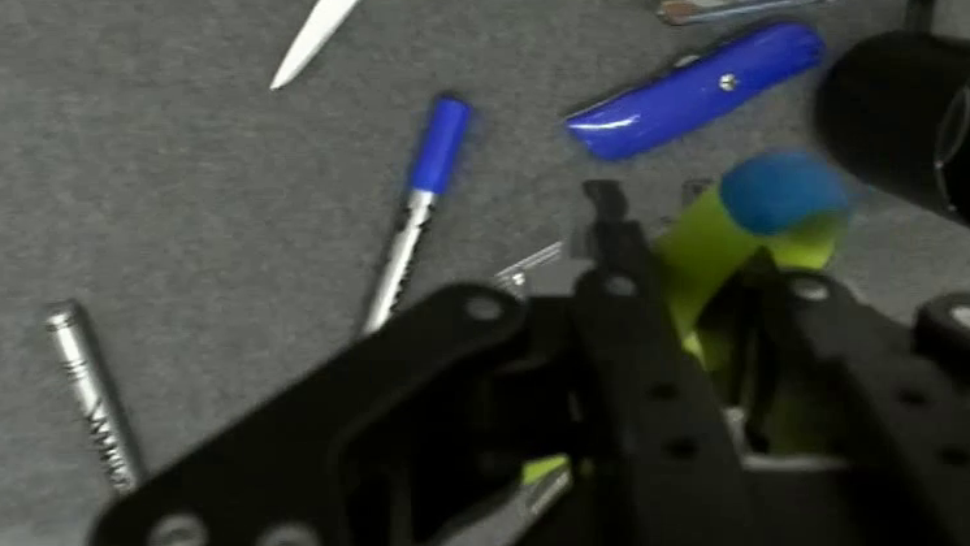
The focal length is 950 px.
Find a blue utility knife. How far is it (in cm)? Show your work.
Position in the image: (717, 78)
Opposite edges: (586, 144), (812, 31)
Span in the image = sqrt((812 - 586)^2 + (144 - 31)^2) = 253 px
True span ≈ 12.8 cm
Depth = focal length * true span / span in the image = 950 * 12.8 / 253 = 48.1 cm
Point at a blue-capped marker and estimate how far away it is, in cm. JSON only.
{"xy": [450, 117], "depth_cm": 44.3}
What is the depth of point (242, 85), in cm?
43.2
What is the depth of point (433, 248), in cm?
47.1
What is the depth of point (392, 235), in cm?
46.4
